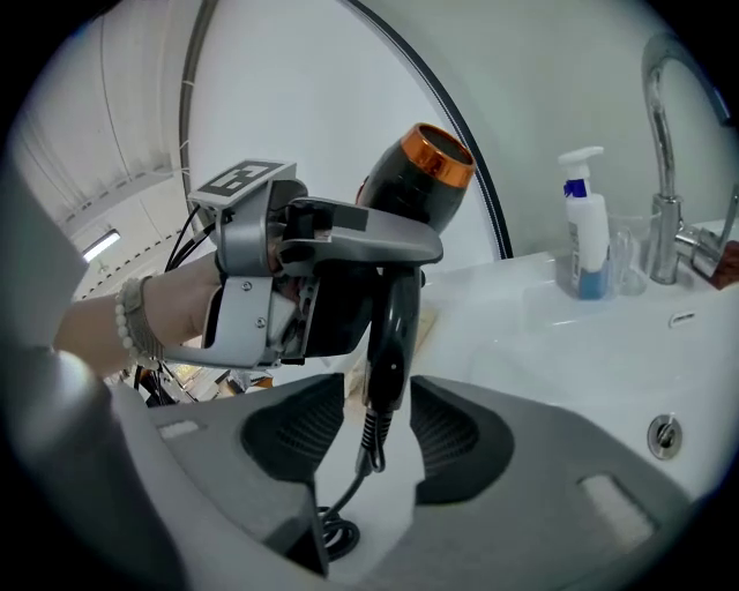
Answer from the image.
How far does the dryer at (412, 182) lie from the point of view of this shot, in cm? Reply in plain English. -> 11.0 cm, roughly.
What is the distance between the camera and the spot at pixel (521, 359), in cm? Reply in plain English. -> Maybe 16.6 cm.
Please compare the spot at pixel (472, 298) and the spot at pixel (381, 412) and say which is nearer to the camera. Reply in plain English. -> The spot at pixel (381, 412), I think.
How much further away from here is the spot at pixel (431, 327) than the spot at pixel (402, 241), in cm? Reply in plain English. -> Looks like 16.7 cm.
